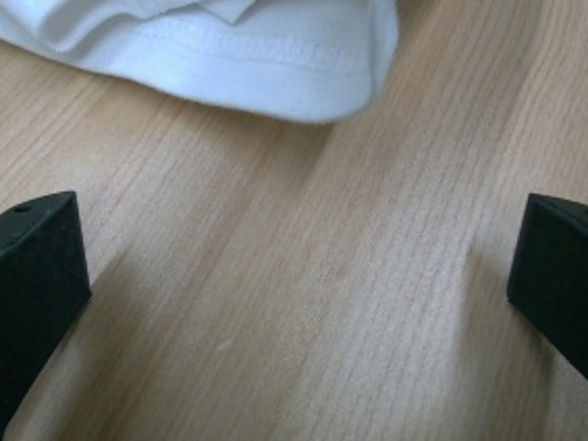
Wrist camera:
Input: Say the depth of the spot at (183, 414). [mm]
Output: The range from the camera to the spot at (183, 414) is 91 mm.
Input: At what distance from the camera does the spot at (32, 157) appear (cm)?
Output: The spot at (32, 157) sits 10.9 cm from the camera.
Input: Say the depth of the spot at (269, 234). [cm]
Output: In this image, the depth of the spot at (269, 234) is roughly 10.6 cm.
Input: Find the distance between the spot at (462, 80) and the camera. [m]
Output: The range from the camera to the spot at (462, 80) is 0.125 m.
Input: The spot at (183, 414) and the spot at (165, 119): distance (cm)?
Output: The estimated distance from the spot at (165, 119) to the spot at (183, 414) is 7.1 cm.
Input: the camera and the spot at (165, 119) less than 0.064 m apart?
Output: nope
